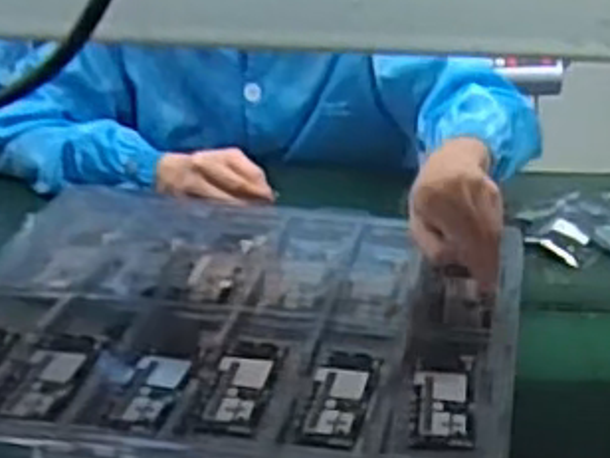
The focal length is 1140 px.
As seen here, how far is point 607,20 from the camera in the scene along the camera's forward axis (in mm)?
316

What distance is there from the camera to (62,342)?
0.874 m

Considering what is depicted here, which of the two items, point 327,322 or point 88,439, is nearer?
point 88,439

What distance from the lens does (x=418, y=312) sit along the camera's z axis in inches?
36.45

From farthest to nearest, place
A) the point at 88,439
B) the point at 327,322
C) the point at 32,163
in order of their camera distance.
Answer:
the point at 32,163 → the point at 327,322 → the point at 88,439

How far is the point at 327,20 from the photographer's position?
32.8 centimetres

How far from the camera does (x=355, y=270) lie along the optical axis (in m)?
1.002

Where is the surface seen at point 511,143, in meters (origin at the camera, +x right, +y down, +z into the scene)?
(0.210, -0.087, 1.141)

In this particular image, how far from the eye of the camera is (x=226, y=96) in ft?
4.683

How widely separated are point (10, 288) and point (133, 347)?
0.149 metres

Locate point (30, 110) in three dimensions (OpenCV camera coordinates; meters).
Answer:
(-0.310, -0.134, 1.354)

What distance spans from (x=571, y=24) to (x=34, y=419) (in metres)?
0.560

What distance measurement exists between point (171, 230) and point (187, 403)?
30.0cm

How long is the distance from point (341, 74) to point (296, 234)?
0.360 m

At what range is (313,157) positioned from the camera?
55.30 inches

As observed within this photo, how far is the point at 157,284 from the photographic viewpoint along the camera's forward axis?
965 mm

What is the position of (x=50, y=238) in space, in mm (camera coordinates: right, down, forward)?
(-224, 10, 1049)

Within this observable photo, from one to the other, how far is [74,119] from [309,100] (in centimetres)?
27.6

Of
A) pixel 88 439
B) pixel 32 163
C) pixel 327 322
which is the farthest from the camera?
pixel 32 163

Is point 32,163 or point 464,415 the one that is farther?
point 32,163

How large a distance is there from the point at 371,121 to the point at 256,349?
0.584m

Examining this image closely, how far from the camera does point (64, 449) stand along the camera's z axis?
2.458ft
